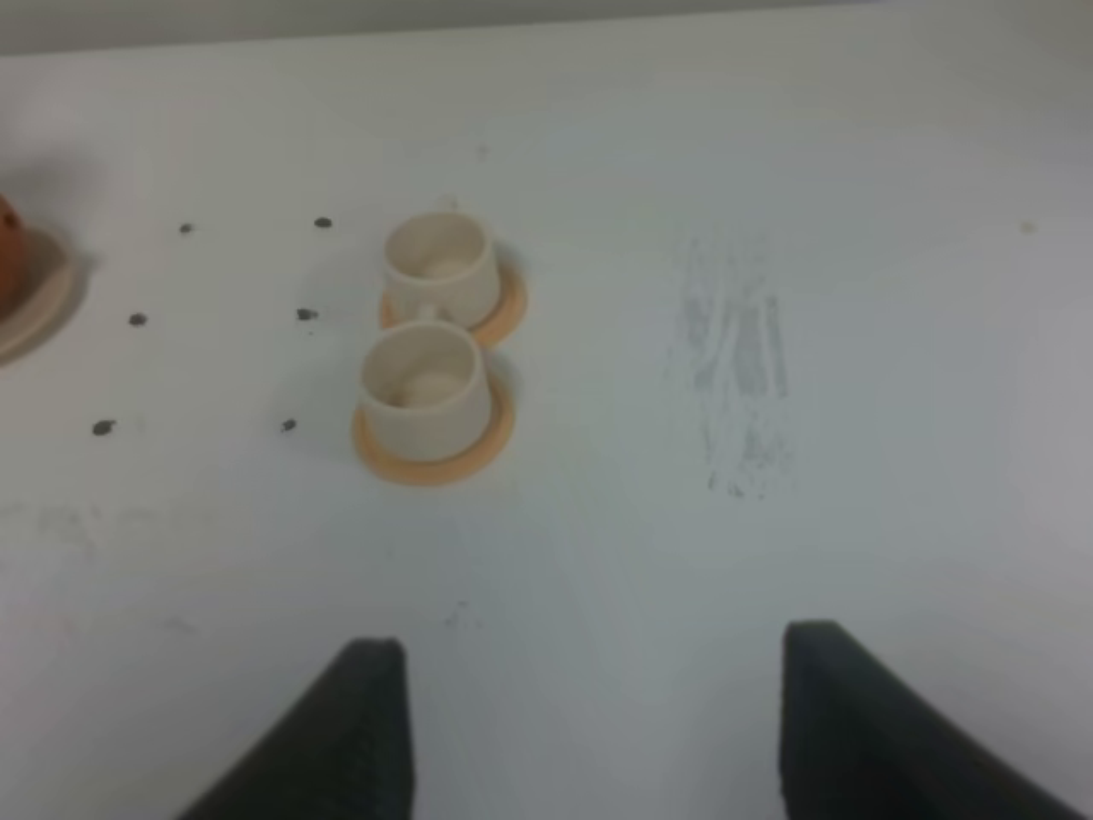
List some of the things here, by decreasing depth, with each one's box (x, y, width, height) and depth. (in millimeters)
1. beige plate: [0, 227, 79, 135]; 536 mm
2. beige cup: [384, 212, 118, 116]; 514 mm
3. round orange coaster: [379, 265, 149, 83]; 511 mm
4. beige cup: [359, 319, 133, 142]; 469 mm
5. round orange coaster: [352, 372, 162, 115]; 453 mm

